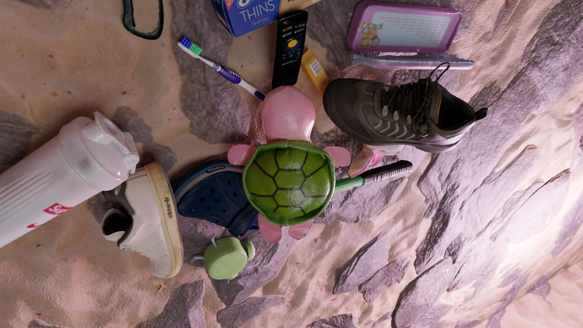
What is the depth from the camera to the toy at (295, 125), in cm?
62.4
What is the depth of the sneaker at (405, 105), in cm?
61.1
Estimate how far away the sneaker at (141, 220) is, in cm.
63.1
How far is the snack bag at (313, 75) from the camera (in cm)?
64.1
